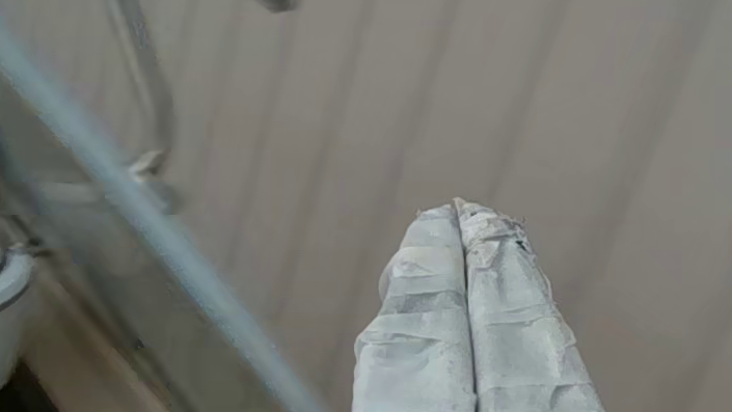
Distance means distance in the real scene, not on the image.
Input: Measure the spot at <75, 64> to the spot at <578, 110>, straight line. A rough figure will do. Reply in plain English.
Output: About 597 mm apart.
Input: How far is the spot at <578, 110> from me, looking through this camera? A rough figure will do. Reply in plain English.
Output: Somewhere near 348 mm.
Input: Which of these two is further from the camera: the spot at <75, 64>, the spot at <593, 82>? Reply in plain English.
Output: the spot at <75, 64>
Input: In this picture, how far from the camera is the spot at <23, 308>? A rough figure will do. Reply in plain English.
Output: 624 mm or so.
Input: How far does the spot at <23, 308> sit from the spot at <255, 192>? A rough figure will do. Reply in plain English.
Output: Just about 263 mm.
Input: Tell me the distance between the spot at <87, 86> and the spot at <690, 65>. A rough figure will do. Reply in plain English.
Output: approx 624 mm
Input: What's the z-distance of the spot at <690, 65> from the camera? A rough figure will do. Reply in plain English.
Output: I'd estimate 310 mm.
Input: When you look at this photo, can you tell me which of the two, the spot at <87, 86> or the spot at <255, 192>, is positioned farther away from the camera that took it? Reply in plain English.
Output: My answer is the spot at <87, 86>.
